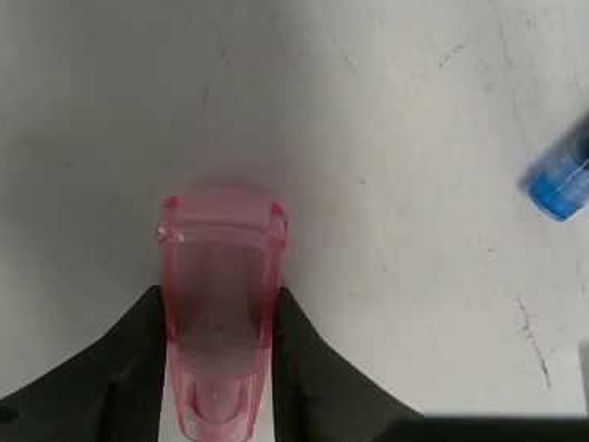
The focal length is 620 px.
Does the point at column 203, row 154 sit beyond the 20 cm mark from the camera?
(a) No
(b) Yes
a

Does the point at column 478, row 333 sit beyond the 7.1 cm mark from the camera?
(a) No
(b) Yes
b

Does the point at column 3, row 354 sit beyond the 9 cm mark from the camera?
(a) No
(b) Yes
b

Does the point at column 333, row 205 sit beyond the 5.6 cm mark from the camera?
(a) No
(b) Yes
b

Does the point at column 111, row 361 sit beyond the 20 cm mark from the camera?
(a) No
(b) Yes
a

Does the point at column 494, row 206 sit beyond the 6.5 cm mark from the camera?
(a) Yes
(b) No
a

